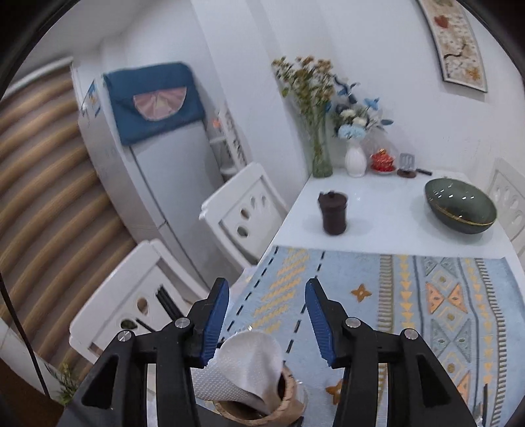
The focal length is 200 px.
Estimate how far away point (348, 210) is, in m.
0.611
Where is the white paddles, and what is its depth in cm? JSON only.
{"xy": [246, 371], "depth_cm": 14.9}
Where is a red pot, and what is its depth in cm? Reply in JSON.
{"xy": [382, 163], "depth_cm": 70.8}
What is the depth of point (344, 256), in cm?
46.2
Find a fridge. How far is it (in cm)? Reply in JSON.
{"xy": [157, 158], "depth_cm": 81.1}
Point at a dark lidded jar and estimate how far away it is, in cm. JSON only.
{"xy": [333, 213], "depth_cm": 49.0}
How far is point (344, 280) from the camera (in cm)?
40.3
